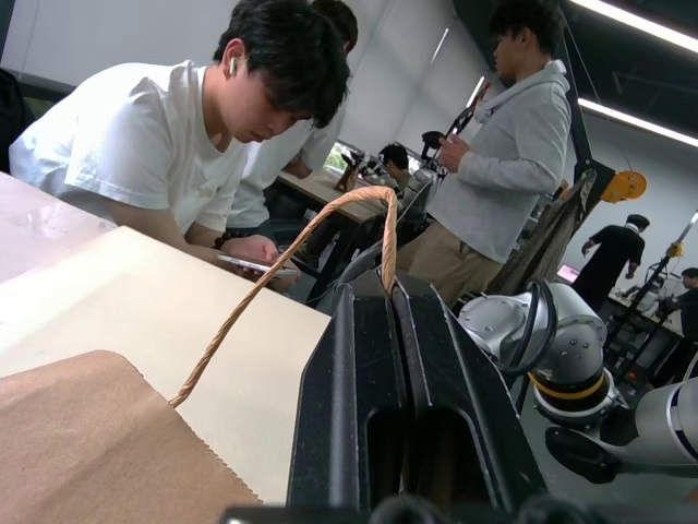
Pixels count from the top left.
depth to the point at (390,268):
3.5 inches
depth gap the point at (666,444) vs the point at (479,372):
9.8 inches
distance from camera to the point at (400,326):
2.9 inches
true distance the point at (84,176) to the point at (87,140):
2.3 inches
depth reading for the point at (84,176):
26.1 inches
